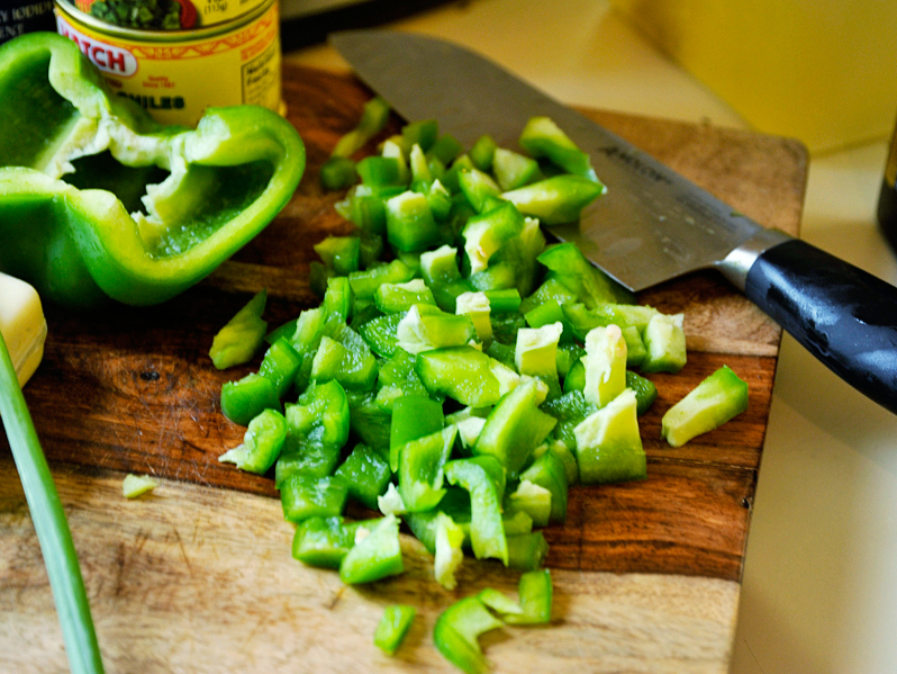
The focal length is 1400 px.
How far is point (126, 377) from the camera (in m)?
0.351
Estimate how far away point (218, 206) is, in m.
0.379
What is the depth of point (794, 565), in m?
0.341
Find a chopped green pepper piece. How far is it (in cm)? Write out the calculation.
Position in the image: (482, 502)
Edge pixels: (472, 457), (505, 564)
Size in the image = √((505 − 472)² + (564 − 457)²) = 112 px
Physical size ≈ 2.4 cm
Distance from the camera = focal length × physical size / size in the image = 1400 × 2.4 / 112 = 30.0 cm
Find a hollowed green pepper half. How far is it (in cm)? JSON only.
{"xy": [100, 178], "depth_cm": 37.9}
